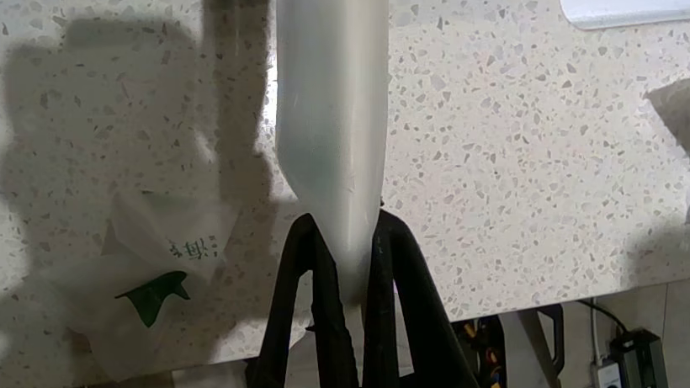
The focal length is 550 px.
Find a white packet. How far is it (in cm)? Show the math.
Location: (124, 290)
Edge pixels: (83, 333), (207, 201)
Size in the image = √((207 − 83)² + (333 − 201)²) = 181 px
Physical size ≈ 7.4 cm
Depth = focal length × physical size ÷ size in the image = 550 × 7.4 ÷ 181 = 22.5 cm
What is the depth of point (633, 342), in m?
1.341
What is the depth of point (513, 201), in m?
0.259
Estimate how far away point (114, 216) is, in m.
0.209
